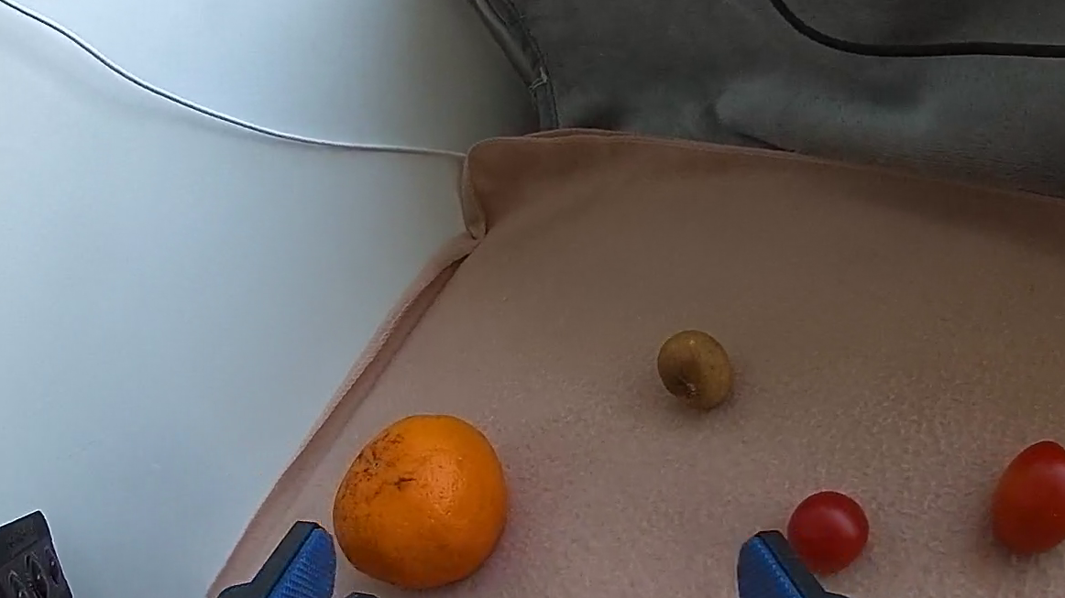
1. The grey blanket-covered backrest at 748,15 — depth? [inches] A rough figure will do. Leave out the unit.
8
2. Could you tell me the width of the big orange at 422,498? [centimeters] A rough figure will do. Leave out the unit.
7
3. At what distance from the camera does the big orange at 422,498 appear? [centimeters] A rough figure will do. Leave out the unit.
19
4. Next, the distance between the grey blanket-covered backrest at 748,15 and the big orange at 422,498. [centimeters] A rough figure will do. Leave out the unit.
24
